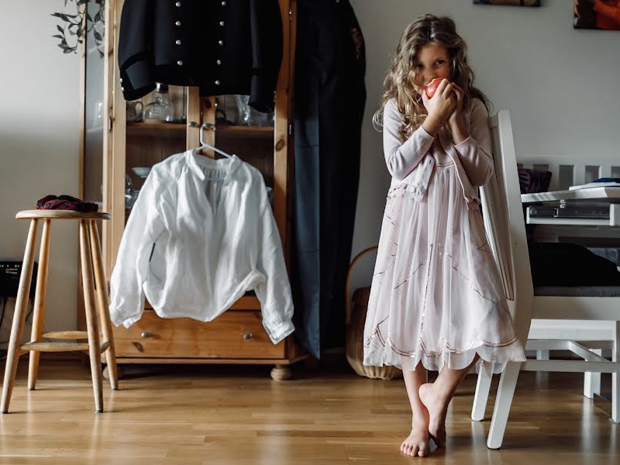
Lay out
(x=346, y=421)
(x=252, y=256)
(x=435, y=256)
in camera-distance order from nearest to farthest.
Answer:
(x=435, y=256) < (x=346, y=421) < (x=252, y=256)

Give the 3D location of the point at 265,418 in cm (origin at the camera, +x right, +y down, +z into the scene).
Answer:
(-13, 55, 198)

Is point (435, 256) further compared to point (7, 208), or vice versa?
point (7, 208)

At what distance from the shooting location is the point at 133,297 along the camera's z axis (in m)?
2.35

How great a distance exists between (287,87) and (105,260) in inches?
37.1

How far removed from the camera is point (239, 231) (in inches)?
94.8

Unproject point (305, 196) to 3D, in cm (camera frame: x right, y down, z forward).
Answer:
(-2, -14, 254)

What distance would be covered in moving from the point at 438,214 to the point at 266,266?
36.1 inches

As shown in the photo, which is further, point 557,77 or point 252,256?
point 557,77

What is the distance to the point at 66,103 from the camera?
2.87 metres

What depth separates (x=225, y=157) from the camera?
2.56 metres

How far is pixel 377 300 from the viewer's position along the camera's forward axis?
5.69 ft

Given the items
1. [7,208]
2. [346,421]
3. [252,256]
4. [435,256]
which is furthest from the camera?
[7,208]

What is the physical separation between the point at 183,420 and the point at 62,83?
64.4 inches

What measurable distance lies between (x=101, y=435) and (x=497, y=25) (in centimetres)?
234

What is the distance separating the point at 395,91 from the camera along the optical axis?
5.94 feet

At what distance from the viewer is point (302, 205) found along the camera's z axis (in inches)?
100

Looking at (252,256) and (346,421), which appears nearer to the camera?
(346,421)

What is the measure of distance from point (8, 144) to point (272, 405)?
1.64m

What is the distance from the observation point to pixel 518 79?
3.00 meters

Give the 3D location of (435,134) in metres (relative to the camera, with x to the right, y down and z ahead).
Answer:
(0.31, -0.24, 1.66)

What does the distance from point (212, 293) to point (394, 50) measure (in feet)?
4.33

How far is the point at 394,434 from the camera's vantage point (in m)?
1.85
